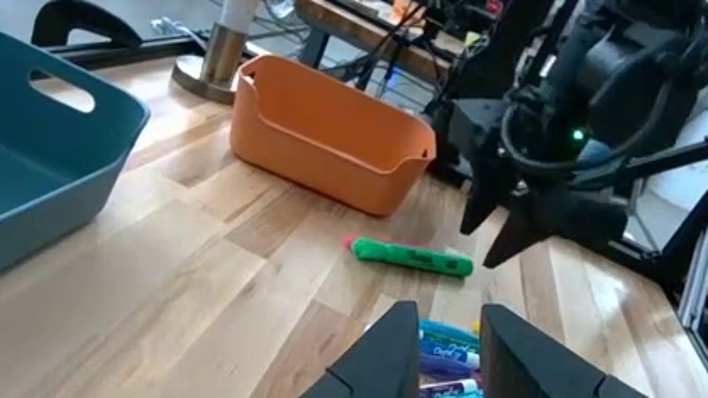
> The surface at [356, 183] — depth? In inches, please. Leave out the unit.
20.7
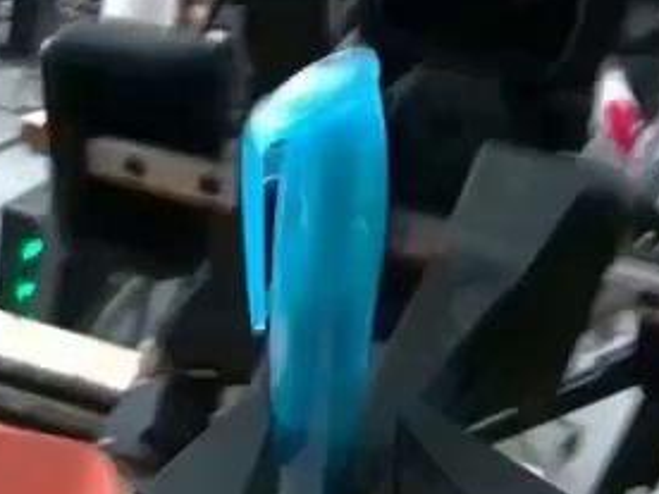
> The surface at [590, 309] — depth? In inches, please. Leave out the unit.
6.4
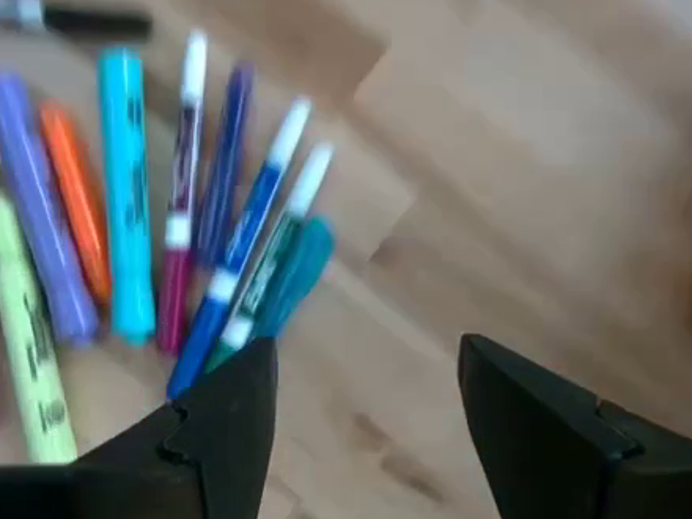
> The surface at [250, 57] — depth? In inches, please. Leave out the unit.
8.8
